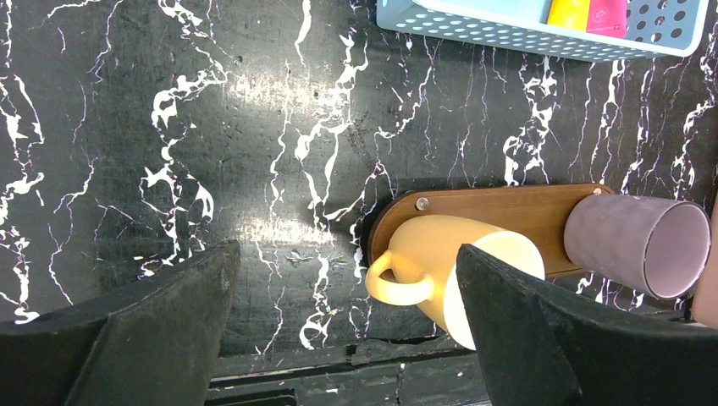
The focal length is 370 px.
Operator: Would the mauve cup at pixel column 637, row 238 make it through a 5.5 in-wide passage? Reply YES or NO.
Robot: YES
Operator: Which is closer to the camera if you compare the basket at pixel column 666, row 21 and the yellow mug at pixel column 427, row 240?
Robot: the yellow mug
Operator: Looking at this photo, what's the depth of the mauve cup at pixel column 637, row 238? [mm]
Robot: 309 mm
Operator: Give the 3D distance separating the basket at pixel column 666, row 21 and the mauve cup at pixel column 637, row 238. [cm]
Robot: 20.9 cm
